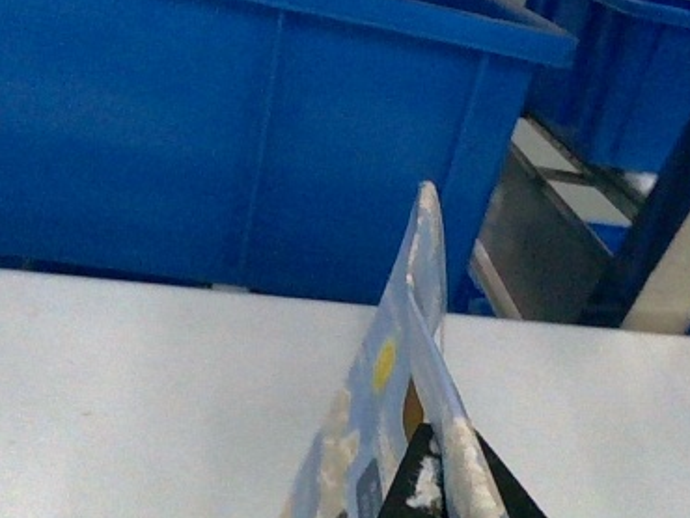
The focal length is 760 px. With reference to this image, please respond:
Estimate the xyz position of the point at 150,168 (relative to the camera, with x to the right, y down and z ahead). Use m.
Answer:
(-0.099, -0.046, 0.388)

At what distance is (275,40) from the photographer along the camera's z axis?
1.175 feet

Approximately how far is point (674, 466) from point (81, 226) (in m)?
0.312

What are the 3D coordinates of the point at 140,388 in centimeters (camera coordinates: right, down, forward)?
(-8.0, 5.1, 29.6)

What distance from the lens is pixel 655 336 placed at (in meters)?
0.378

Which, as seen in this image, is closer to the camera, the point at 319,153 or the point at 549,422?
the point at 549,422

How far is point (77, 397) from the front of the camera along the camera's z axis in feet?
0.942

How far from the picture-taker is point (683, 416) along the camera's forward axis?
34.1 centimetres

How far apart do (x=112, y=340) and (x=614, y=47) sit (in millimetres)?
639

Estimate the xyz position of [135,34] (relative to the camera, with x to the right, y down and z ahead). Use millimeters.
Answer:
(-97, -104, 354)

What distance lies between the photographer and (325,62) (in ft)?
1.205

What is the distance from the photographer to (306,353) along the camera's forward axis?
0.325 m

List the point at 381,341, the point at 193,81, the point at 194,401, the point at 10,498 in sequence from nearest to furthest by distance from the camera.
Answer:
1. the point at 381,341
2. the point at 10,498
3. the point at 194,401
4. the point at 193,81

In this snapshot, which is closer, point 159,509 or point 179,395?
point 159,509

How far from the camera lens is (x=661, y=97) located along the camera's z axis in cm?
77.0

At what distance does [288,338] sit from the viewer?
32.9cm

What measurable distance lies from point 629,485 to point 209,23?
0.276 meters

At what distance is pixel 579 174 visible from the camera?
87.4 centimetres

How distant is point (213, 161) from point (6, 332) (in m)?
0.134

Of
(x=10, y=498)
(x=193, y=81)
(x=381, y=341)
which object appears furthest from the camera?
(x=193, y=81)

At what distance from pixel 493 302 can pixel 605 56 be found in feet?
1.195

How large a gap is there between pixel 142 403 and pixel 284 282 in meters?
0.150
